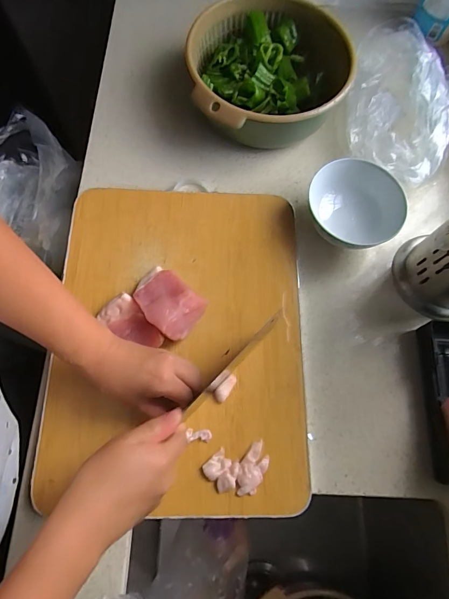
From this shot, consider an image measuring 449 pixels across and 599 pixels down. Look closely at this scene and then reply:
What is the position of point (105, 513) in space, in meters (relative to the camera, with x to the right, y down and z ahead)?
(-0.089, 0.160, 0.276)

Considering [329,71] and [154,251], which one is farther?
[329,71]

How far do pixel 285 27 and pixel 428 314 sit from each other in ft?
1.548

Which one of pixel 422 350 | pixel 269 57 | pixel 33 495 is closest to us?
pixel 33 495

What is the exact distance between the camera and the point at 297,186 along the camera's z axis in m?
0.546

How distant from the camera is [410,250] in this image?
1.669 ft

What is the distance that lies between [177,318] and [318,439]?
0.217 metres

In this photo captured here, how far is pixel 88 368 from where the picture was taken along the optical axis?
35.3 centimetres

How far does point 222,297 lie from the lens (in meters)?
0.468

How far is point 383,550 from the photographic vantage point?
0.644 meters

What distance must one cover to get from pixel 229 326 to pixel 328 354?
0.431 ft

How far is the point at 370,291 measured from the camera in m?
0.494

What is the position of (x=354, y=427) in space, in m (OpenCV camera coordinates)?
(0.153, 0.151, 0.435)

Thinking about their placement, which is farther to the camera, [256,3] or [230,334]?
[256,3]

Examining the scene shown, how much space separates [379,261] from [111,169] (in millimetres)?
400

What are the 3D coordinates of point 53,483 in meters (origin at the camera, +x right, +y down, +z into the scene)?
(-0.183, 0.197, 0.395)

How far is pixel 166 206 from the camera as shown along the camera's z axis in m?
0.501

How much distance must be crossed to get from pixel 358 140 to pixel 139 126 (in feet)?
1.078

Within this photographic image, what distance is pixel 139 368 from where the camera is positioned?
0.359 metres

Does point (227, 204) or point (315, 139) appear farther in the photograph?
point (315, 139)

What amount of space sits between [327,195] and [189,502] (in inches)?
16.22

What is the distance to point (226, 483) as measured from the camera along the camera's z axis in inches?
15.52

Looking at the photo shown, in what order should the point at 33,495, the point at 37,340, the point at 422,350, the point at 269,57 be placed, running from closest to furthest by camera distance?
the point at 37,340 → the point at 33,495 → the point at 422,350 → the point at 269,57
